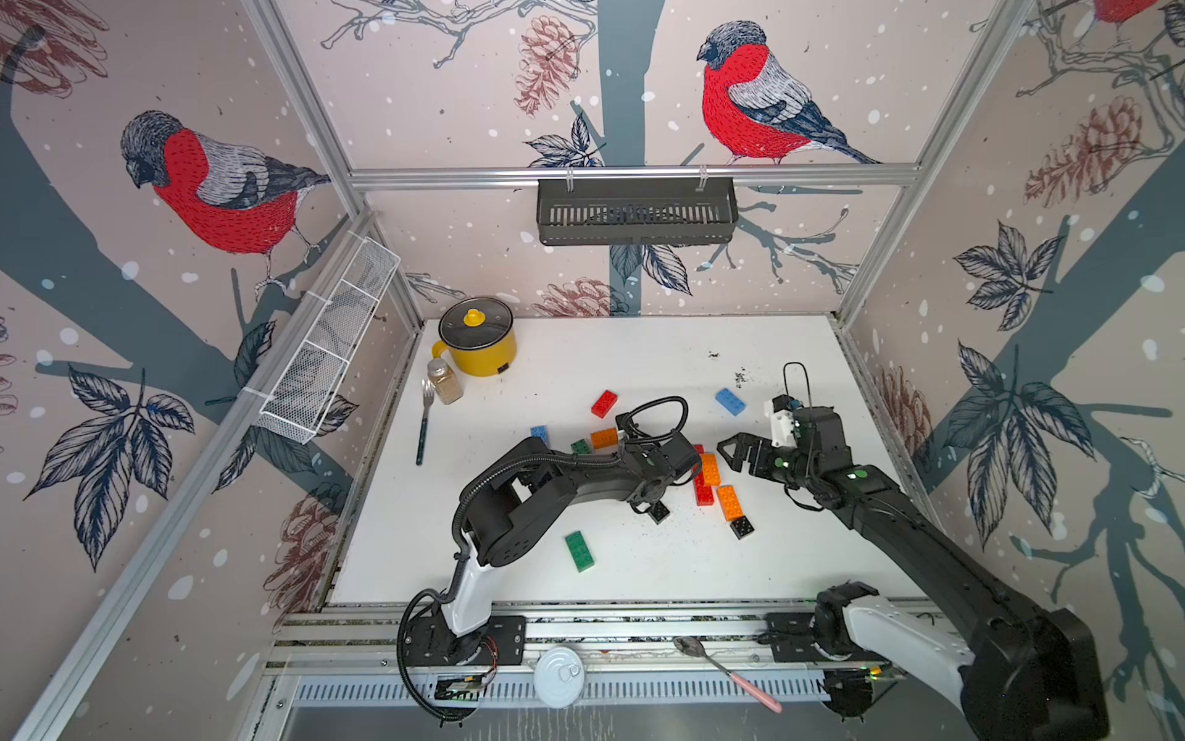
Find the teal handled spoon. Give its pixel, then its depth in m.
(428, 390), 1.071 m
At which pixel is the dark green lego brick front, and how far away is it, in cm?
(582, 559), 82.2 cm
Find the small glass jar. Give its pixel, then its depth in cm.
(447, 386), 101.6 cm
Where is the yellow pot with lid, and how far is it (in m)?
(478, 332), 1.134 m
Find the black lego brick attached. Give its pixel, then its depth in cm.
(742, 527), 85.1 cm
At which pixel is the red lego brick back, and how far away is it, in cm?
(605, 403), 103.2 cm
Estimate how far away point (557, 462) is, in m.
0.54
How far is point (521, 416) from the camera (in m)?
1.04
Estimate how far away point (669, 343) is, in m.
1.17
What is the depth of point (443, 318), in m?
1.08
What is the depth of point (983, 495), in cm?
79.9
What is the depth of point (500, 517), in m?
0.50
